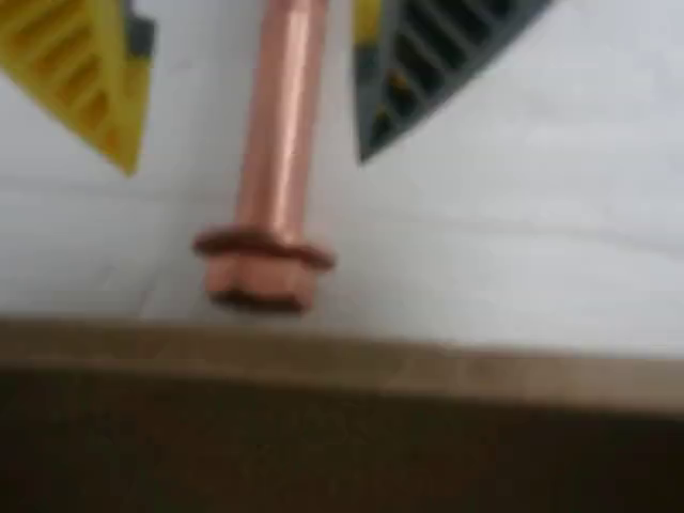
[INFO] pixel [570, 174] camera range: 15.0 cm.
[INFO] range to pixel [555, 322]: 15.3 cm.
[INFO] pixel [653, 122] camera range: 14.8 cm.
